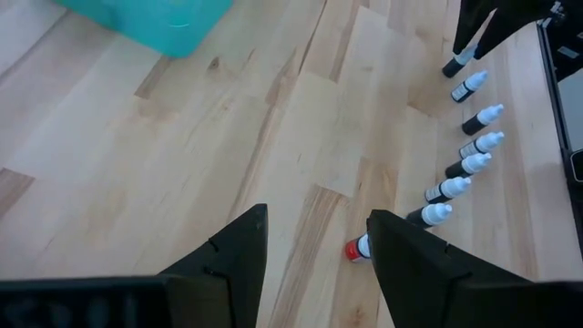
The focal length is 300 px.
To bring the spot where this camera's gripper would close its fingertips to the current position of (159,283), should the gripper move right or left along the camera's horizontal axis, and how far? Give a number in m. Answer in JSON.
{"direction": "left", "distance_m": 0.026}

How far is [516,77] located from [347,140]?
324 millimetres

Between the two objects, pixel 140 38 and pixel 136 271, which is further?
pixel 140 38

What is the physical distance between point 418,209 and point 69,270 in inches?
10.86

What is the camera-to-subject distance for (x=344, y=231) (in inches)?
10.23

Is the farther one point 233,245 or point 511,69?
point 511,69

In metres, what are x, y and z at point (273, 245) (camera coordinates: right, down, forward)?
(-0.016, 0.064, 0.238)

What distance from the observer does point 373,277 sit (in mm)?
250

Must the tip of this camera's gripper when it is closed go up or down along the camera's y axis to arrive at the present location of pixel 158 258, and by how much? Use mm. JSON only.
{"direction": "down", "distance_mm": 47}

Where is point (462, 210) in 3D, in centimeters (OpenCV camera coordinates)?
(17.5, 4.6, 30.4)

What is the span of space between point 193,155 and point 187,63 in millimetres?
101

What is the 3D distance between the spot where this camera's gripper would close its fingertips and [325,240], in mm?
150

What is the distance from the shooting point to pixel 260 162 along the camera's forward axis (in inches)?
10.43

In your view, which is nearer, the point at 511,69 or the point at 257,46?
the point at 257,46

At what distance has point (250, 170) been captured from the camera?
25.9cm

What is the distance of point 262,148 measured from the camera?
10.68 inches

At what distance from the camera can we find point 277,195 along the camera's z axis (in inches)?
10.10

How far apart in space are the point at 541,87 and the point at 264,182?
1.508 feet

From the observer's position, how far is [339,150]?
29.4 cm

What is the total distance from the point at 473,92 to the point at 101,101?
0.401 meters

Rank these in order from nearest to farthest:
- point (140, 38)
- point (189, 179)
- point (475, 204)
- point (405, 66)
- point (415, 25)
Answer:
point (189, 179) < point (140, 38) < point (475, 204) < point (405, 66) < point (415, 25)

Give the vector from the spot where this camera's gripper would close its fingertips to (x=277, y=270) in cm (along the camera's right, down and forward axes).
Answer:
(-2.3, 6.2, 12.2)

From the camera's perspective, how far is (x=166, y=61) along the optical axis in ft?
0.926

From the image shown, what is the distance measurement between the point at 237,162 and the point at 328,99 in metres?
0.125

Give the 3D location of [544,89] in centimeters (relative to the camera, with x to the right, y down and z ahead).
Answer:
(37.7, -11.6, 43.9)

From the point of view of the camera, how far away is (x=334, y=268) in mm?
244

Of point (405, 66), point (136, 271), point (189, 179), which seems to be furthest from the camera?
point (405, 66)
